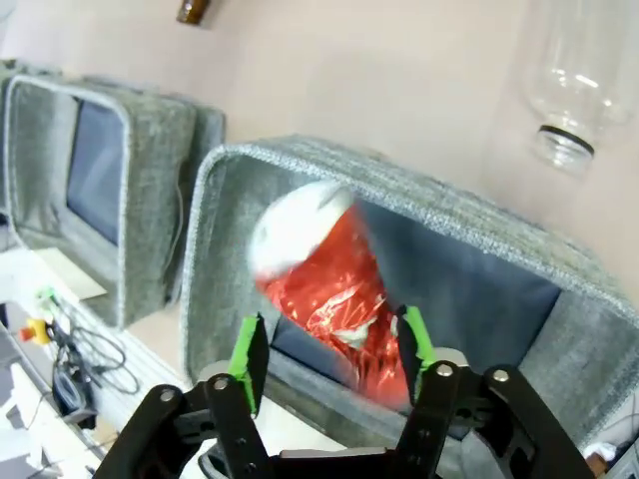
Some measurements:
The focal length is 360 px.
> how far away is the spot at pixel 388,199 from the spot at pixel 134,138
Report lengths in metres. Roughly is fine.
The estimated distance from the spot at pixel 388,199 to the spot at pixel 134,138 is 0.19 metres.
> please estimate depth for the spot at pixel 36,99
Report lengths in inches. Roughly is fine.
The camera is separated from the spot at pixel 36,99 by 13 inches.
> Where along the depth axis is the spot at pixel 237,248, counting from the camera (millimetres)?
In this image, the depth of the spot at pixel 237,248 is roughly 284 millimetres.
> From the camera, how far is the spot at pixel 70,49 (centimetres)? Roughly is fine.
In this image, the depth of the spot at pixel 70,49 is roughly 40 centimetres.
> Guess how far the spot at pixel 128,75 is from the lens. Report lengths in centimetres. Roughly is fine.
The z-distance from the camera to the spot at pixel 128,75 is 36 centimetres.
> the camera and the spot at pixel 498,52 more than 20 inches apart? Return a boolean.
false
